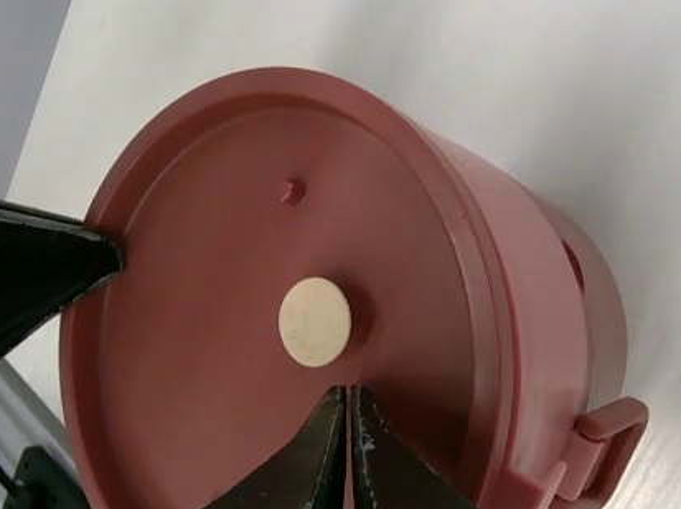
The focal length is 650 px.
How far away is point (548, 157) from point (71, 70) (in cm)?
36.5

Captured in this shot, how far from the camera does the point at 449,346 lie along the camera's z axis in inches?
5.22

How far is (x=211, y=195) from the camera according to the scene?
0.600ft

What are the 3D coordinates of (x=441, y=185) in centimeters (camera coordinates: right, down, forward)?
(2.0, -1.4, 13.1)

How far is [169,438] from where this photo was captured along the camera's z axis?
183 mm

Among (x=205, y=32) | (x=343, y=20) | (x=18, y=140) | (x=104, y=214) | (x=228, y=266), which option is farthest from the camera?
(x=18, y=140)

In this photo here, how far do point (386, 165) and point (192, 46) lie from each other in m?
0.313

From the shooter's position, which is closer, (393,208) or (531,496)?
(531,496)

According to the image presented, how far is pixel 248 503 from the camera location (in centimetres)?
7.9

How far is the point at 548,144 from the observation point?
29.0 cm

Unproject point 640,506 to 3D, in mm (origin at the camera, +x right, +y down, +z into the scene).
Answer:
(124, 104, 254)

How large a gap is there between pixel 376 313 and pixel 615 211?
0.554 feet

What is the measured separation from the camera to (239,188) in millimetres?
177

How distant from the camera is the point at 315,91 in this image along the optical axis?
154 millimetres

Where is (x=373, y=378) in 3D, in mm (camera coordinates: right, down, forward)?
(8, 28, 145)

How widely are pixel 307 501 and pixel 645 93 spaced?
250 mm

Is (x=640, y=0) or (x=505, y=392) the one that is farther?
(x=640, y=0)

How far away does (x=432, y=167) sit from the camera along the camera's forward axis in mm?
133

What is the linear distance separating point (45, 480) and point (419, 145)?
1.438ft

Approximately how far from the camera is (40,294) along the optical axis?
18.6 centimetres

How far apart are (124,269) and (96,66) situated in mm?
324

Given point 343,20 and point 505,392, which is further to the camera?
point 343,20

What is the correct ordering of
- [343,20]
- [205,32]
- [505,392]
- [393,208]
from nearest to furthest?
[505,392]
[393,208]
[343,20]
[205,32]
